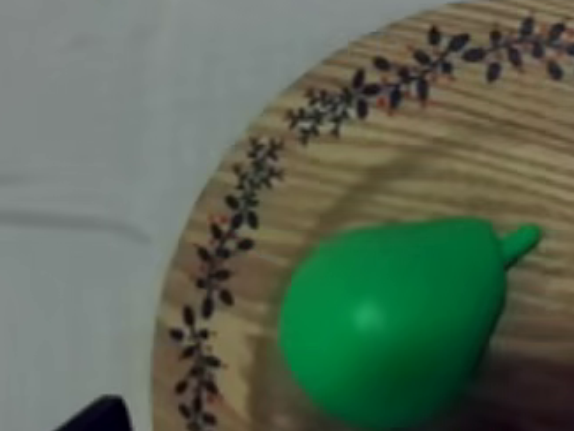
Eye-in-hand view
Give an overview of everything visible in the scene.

A smooth green pear, which looks like a toy, lies on its side on a round wood-grain plate or tray with a border of dark leaves and small reddish dots. The plate rests on a pale, cloth-like surface. A dark object, probably part of the gripper, shows at the bottom left corner.

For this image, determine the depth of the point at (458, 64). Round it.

26 centimetres.

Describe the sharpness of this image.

Soft and slightly blurry.

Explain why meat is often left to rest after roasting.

Resting helps the meat hold on to its juices, so it stays moister when sliced.

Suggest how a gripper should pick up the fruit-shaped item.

Close gently around its wide, rounded body rather than pulling on the thin stem, since the smooth surface could slip.

